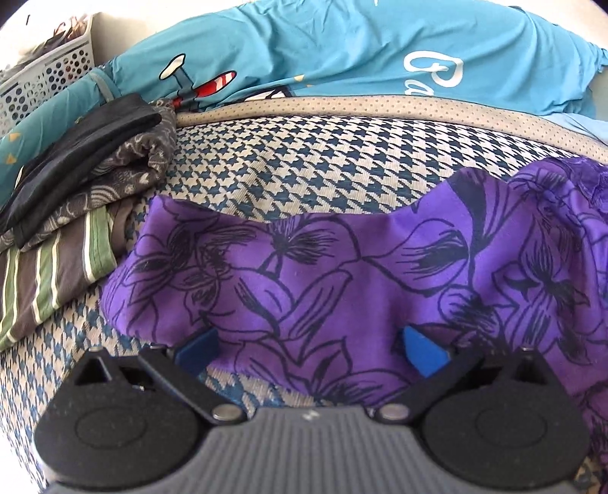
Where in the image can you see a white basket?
(46, 84)

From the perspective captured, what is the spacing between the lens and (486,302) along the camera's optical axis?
5.15 inches

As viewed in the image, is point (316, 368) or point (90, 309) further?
point (90, 309)

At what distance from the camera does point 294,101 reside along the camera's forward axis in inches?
12.49

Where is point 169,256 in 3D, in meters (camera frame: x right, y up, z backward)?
(-0.092, 0.003, -0.169)

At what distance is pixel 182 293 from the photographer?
0.164 m

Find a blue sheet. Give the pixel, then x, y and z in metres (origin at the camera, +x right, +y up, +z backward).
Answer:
[342,57], at (0.040, 0.254, -0.284)

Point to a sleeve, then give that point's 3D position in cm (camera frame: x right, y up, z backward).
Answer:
(289,274), at (-1.2, -0.7, -16.6)

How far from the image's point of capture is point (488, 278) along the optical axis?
13.0 centimetres

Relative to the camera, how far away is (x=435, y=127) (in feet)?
0.875

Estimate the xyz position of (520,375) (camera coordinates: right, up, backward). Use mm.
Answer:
(72, -39, -71)

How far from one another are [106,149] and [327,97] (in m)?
0.260

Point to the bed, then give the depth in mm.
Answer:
(312, 160), 253 mm

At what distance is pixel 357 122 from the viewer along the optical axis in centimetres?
29.2

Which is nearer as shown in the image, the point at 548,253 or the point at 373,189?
the point at 548,253

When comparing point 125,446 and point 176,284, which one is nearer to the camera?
point 125,446

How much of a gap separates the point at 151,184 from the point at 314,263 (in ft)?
0.675

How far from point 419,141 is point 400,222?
0.123m

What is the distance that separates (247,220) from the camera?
205mm

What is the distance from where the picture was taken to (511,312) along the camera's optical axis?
0.401 feet

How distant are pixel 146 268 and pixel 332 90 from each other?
294mm
